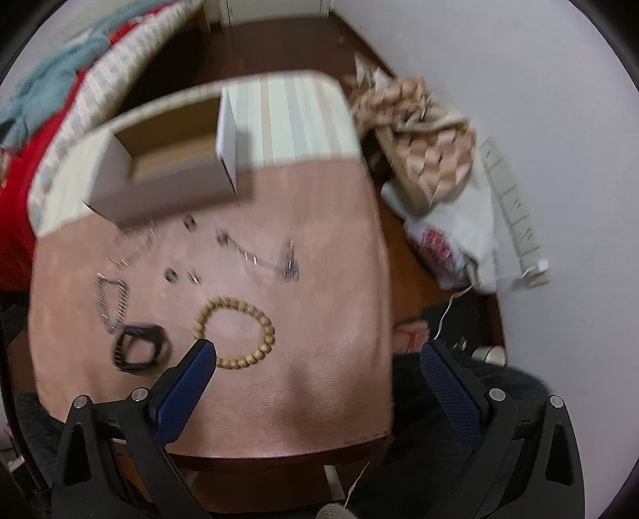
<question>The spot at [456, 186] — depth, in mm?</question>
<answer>roughly 546 mm</answer>
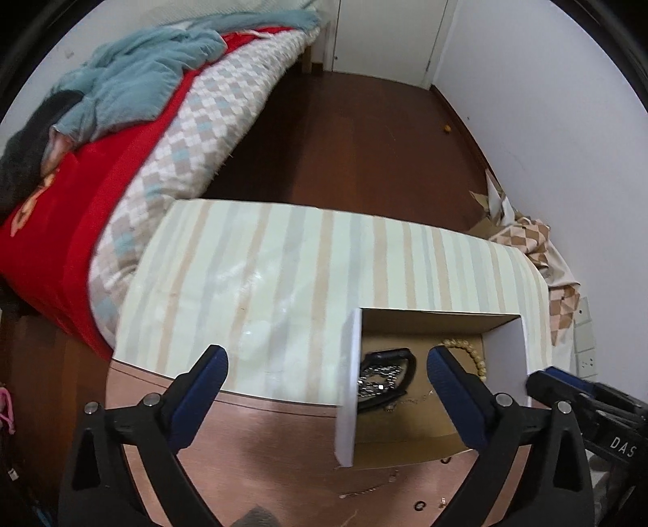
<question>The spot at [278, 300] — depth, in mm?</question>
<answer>roughly 246 mm</answer>
